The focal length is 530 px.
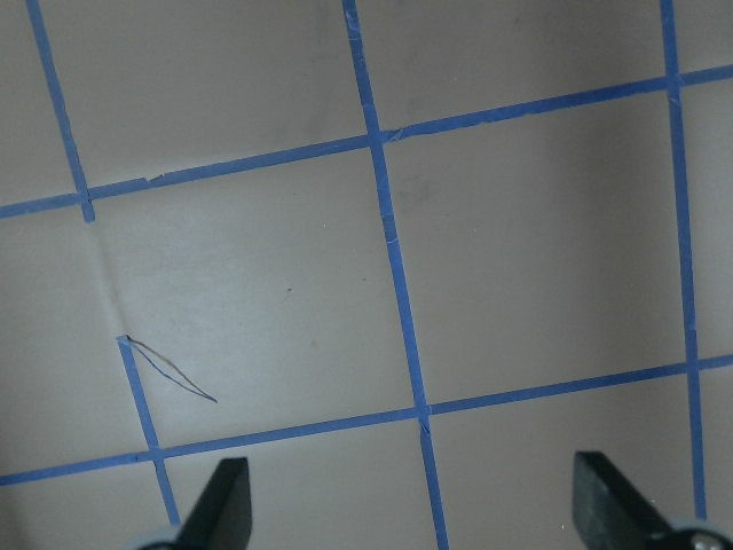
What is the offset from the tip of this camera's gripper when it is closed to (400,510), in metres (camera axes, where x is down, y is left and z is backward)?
(0.162, -0.017, -0.336)

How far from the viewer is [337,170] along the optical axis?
434 mm

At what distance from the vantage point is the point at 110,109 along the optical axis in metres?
0.428

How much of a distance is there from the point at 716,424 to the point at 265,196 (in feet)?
1.458

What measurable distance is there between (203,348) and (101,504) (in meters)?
0.188

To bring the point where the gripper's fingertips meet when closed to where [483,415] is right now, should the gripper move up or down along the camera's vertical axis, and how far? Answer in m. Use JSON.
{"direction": "down", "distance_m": 0.068}

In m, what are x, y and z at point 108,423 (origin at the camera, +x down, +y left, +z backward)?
(0.135, 0.237, -0.483)

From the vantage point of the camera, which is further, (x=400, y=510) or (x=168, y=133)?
(x=400, y=510)

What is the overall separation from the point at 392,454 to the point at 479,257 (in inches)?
7.69

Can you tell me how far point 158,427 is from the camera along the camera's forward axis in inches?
19.01

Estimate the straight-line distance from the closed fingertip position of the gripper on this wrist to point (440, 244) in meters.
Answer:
0.301

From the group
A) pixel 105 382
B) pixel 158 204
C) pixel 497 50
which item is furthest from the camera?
pixel 105 382

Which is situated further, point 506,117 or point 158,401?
point 158,401

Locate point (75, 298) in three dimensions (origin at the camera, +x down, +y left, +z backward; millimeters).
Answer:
(20, 254, -460)

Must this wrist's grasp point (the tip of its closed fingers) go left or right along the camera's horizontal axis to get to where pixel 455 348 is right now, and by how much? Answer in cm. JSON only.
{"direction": "right", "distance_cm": 6.3}

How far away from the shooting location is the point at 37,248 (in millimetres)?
451

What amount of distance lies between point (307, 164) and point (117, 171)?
0.157 meters

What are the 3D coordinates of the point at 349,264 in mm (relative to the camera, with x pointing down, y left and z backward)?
(-9, 16, -450)

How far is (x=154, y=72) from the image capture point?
422 millimetres

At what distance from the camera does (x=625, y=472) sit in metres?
0.484

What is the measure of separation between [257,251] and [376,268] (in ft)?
0.333

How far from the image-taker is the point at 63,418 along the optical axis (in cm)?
48.3

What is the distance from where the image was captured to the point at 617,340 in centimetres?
46.0

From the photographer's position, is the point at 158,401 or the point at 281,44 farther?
the point at 158,401

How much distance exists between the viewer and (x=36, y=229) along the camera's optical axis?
0.448m

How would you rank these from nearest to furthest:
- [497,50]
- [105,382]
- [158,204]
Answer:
[497,50] < [158,204] < [105,382]

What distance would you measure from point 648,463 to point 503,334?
184mm
